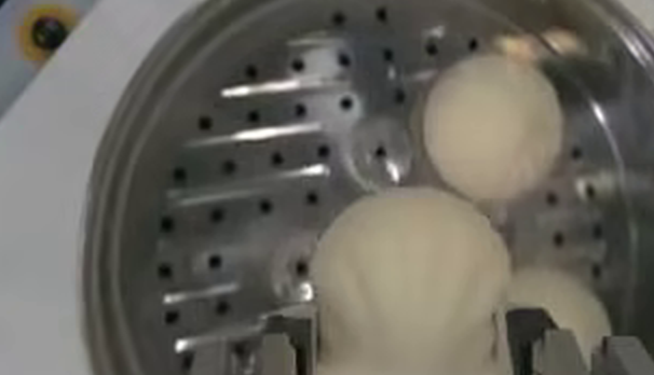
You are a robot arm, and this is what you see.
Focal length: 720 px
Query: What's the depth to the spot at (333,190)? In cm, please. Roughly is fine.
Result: 38
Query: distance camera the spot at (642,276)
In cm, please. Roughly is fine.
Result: 38
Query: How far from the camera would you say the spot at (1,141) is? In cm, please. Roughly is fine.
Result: 49
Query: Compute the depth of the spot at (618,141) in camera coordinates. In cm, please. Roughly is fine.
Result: 39
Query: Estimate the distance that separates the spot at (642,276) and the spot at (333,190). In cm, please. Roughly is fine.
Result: 17
